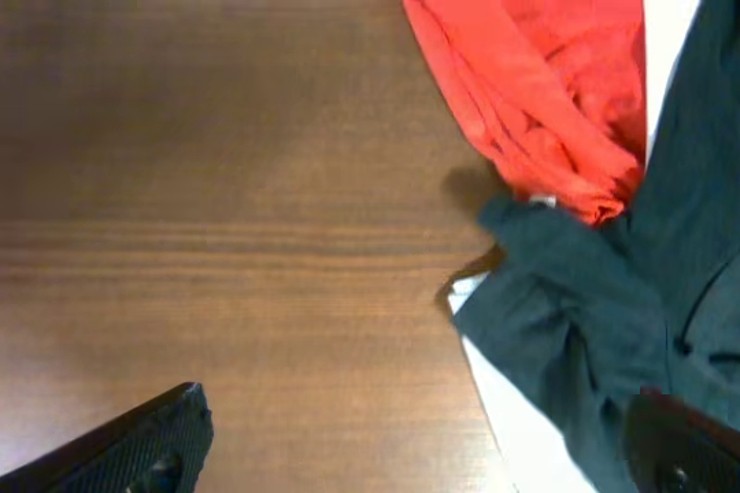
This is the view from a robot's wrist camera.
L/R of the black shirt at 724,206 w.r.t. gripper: right
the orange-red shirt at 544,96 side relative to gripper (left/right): right
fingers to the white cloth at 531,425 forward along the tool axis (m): 0.125
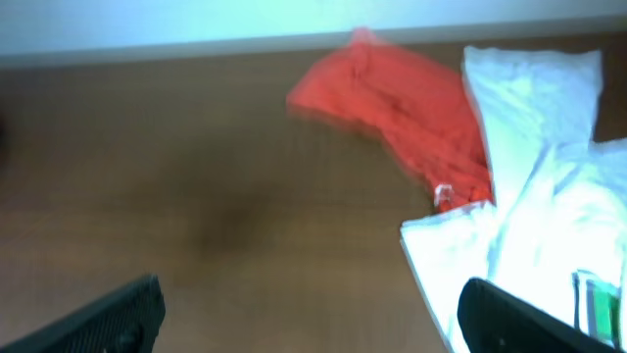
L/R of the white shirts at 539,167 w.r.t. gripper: right
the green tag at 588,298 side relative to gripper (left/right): right
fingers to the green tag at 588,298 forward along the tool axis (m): 0.173
